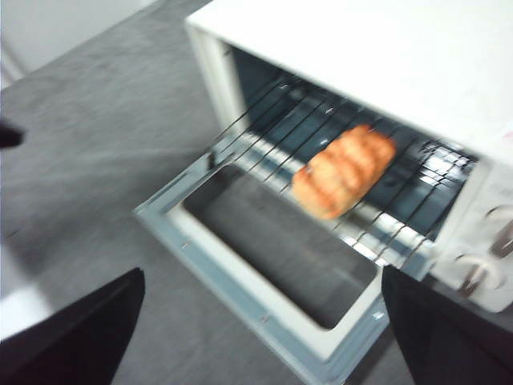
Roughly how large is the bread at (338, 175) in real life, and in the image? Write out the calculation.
Actual size ≈ 10.2 cm
Endpoints: (303, 206), (384, 136)
Size in the image = √((384 − 303)² + (206 − 136)²) = 107 px
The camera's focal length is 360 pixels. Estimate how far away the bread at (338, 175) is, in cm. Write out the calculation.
Depth = focal length × actual size ÷ size in the image = 360 × 10.2 ÷ 107 = 34.3 cm
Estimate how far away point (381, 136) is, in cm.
34.5
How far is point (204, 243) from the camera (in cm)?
39.9
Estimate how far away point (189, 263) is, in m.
0.388
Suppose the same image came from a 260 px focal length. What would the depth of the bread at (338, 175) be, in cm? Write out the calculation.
Depth = focal length × actual size ÷ size in the image = 260 × 10.2 ÷ 107 = 24.8 cm
